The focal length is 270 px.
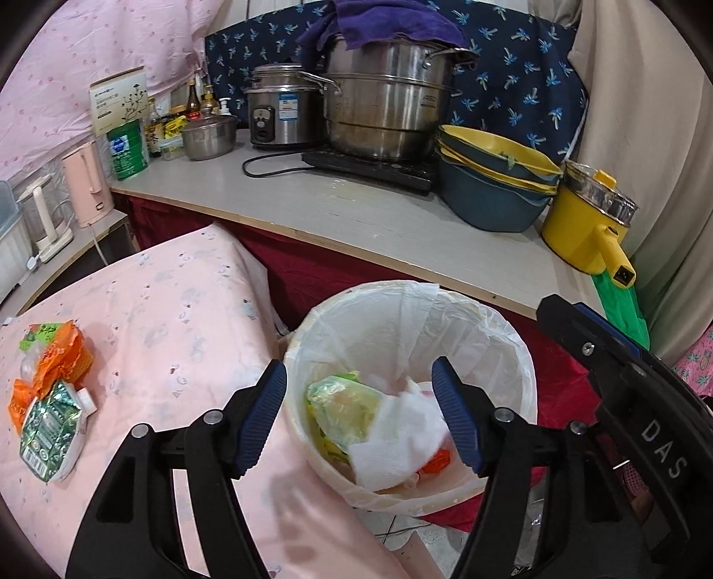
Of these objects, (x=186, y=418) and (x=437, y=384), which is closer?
(x=437, y=384)

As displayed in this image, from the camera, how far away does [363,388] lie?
0.264 metres

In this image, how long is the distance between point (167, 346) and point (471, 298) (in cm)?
36.6

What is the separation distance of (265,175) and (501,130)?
24.33 inches

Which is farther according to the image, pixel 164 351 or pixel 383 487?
pixel 164 351

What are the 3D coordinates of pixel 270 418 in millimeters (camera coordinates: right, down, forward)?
(-32, 48, 91)

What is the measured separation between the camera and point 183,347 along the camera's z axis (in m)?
0.250

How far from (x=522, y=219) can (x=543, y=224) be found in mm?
87

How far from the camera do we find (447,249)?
0.367 meters

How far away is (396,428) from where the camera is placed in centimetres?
24.1

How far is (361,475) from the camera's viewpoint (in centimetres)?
21.3

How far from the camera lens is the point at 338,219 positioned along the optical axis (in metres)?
0.401

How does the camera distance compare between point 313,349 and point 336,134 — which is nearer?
point 313,349

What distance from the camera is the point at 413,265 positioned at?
1.087ft

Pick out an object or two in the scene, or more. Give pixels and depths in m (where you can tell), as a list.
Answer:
- green wrapper [343,410]: 0.253 m
- pink-covered table [178,321]: 0.274 m
- green pouch [51,428]
- orange wrapper [58,352]
- counter [379,223]: 0.402 m
- bin [513,352]: 0.246 m

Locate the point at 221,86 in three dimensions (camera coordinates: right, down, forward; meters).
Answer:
(-0.591, -0.882, 0.839)

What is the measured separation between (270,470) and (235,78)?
129.2cm

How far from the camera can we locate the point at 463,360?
1.054 ft
